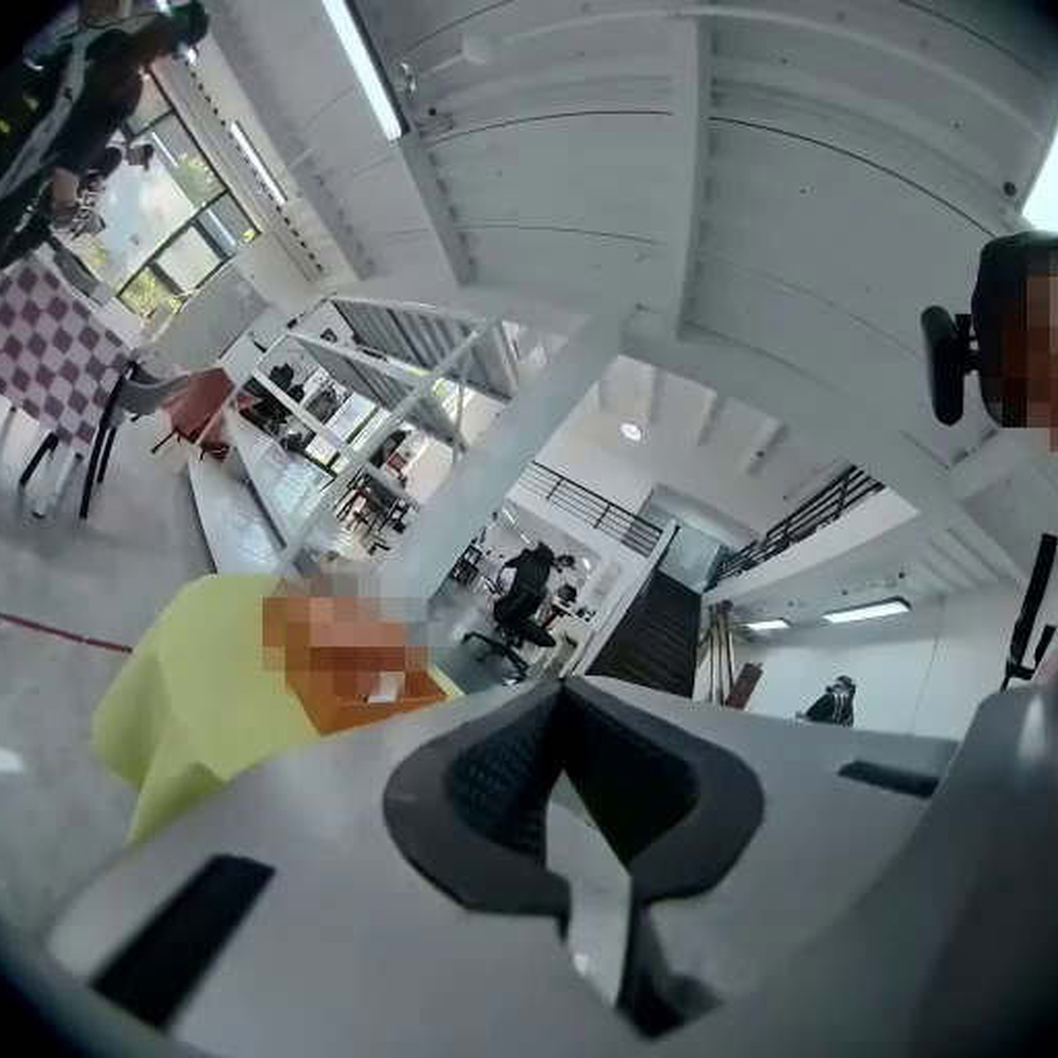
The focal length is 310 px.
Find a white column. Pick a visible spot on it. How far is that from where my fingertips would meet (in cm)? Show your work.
Where the fingertips would meet: pixel (576, 671), depth ≈ 11.0 cm
White column: pixel (476, 486), depth ≈ 153.7 cm
Forward = object depth - fingertip depth = 153.7 - 11.0 = 142.7 cm
Right of the fingertips ≈ -40.7 cm
Down from the fingertips ≈ -26.1 cm
Straight-line distance = sqrt(forward^2 + right^2 + down^2) = sqrt(142.7^2 + (-40.7)^2 + (-26.1)^2) = 150.7 cm
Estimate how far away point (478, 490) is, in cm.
155.1
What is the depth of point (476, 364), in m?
1.76
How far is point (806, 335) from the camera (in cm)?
132.5
